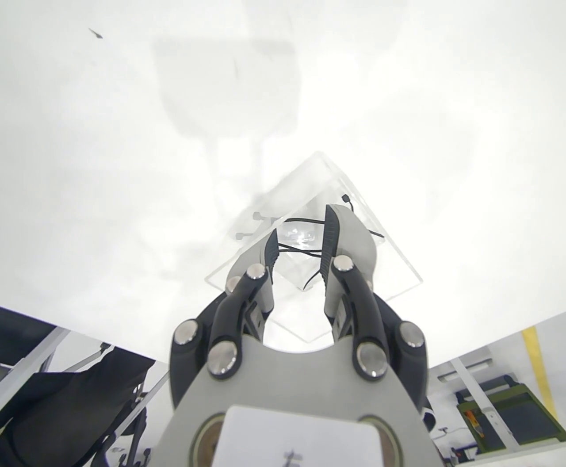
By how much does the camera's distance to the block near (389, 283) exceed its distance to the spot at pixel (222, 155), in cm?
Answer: About 6.7 cm.
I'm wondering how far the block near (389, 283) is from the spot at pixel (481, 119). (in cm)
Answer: About 13.8 cm.
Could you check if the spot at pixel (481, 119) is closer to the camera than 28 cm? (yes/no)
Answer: Yes.
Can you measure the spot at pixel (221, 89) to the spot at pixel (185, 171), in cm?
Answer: About 5.1 cm.
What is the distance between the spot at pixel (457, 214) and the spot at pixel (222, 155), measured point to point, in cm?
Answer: About 16.9 cm.
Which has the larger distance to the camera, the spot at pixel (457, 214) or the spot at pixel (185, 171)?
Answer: The spot at pixel (457, 214).
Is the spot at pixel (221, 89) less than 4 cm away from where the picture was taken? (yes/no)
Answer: No.
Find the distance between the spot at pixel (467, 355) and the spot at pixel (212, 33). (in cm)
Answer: About 242.8 cm.
